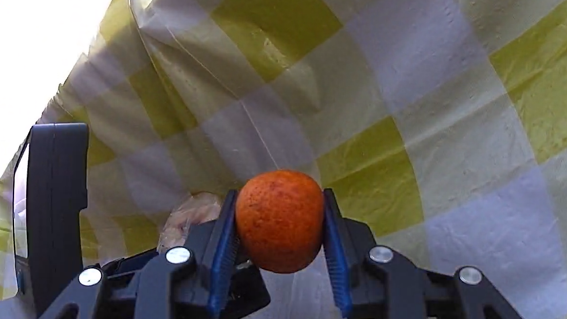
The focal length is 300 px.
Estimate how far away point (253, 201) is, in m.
0.101
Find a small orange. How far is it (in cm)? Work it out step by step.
Pixel: (278, 205)
Edge pixels: (236, 221), (322, 221)
Size in pixels = 322 - 236 = 86 px
Real size ~ 3.0 cm
Depth = focal length * real size / size in pixels = 300 * 3.0 / 86 = 10.5 cm
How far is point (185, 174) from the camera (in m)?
0.220
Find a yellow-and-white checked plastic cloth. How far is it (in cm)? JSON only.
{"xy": [448, 36], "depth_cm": 12.1}
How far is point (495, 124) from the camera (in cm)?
10.2
